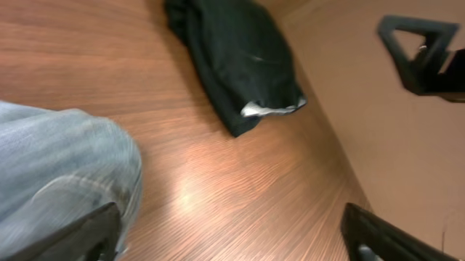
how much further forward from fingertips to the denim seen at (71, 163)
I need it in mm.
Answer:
Roughly 62 mm
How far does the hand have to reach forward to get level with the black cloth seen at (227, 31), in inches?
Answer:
Roughly 11.3 in
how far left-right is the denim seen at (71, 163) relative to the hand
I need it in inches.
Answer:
Left by 4.3 in
